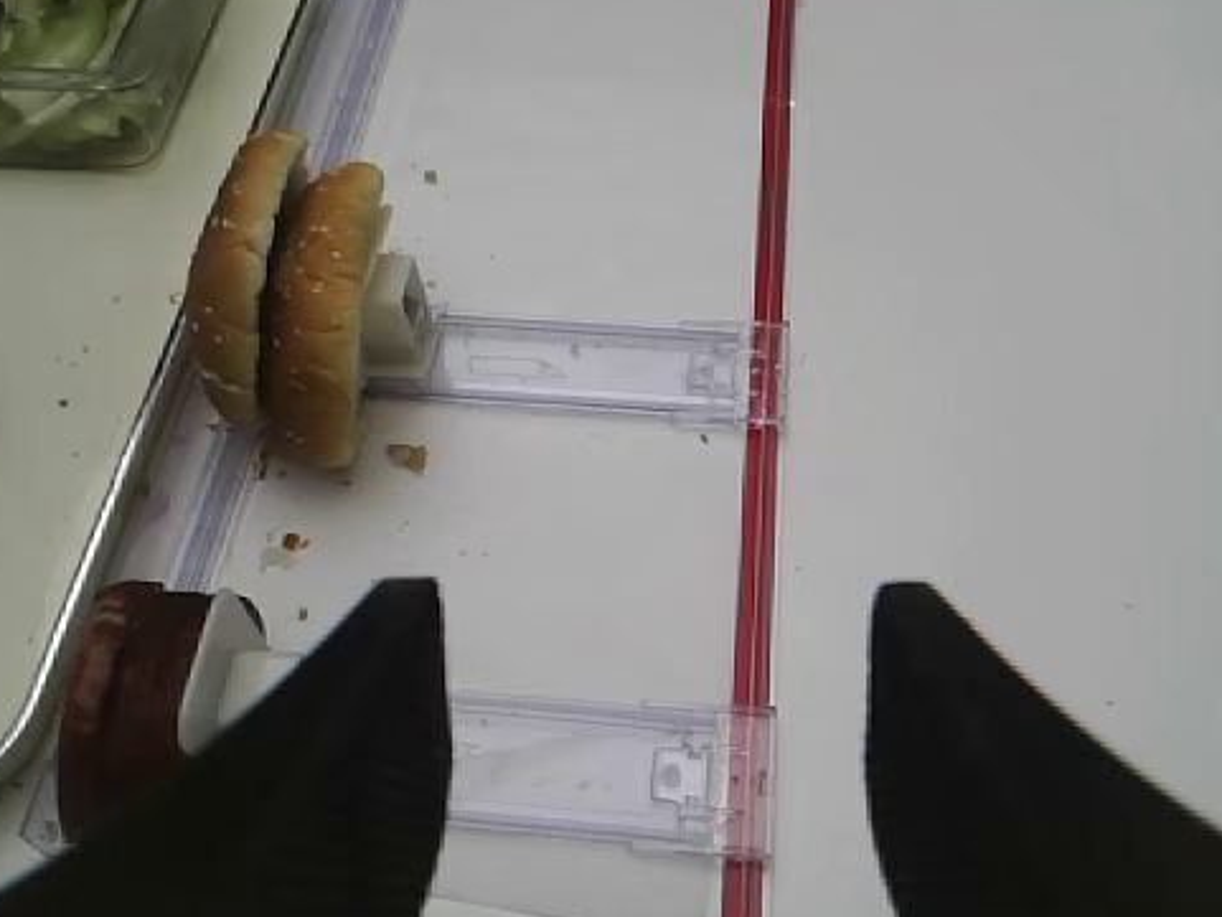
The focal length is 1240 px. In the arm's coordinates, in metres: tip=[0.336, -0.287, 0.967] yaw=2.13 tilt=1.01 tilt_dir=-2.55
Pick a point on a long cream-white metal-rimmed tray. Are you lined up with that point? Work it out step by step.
Long cream-white metal-rimmed tray: pixel (19, 499)
Going straight down, the gripper lands: below the picture
Gap right in the picture ≈ -0.203 m
Gap up in the picture ≈ 0.140 m
Picture right, in the arm's axes = (cos(yaw), sin(yaw)) = (cos(2.13), sin(2.13)) = (-0.531, 0.848)
Picture up, in the arm's axes = (-sin(yaw), cos(yaw)) = (-0.848, -0.531)
Move = gap right · picture right + gap up · picture up = -0.203 · (-0.531, 0.848) + 0.140 · (-0.848, -0.531) = (-0.011, -0.246) m
New position = tip + move = (0.336, -0.287) + (-0.011, -0.246) = (0.325, -0.533) m
Distance to move = √((-0.011)² + (-0.246)²) = 0.246 m
Lined up (within 0.02 m)? 0.246 ≥ 0.02, so no
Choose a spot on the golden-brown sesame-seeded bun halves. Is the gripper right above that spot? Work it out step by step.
Golden-brown sesame-seeded bun halves: pixel (293, 313)
Going straight down, the gripper lands: below the picture
Gap right in the picture ≈ -0.104 m
Gap up in the picture ≈ 0.158 m
Picture right, in the arm's axes = (cos(yaw), sin(yaw)) = (cos(2.13), sin(2.13)) = (-0.531, 0.848)
Picture up, in the arm's axes = (-sin(yaw), cos(yaw)) = (-0.848, -0.531)
Move = gap right · picture right + gap up · picture up = -0.104 · (-0.531, 0.848) + 0.158 · (-0.848, -0.531) = (-0.079, -0.172) m
New position = tip + move = (0.336, -0.287) + (-0.079, -0.172) = (0.257, -0.459) m
Distance to move = √((-0.079)² + (-0.172)²) = 0.189 m
Lined up (within 0.02 m)? 0.189 ≥ 0.02, so no
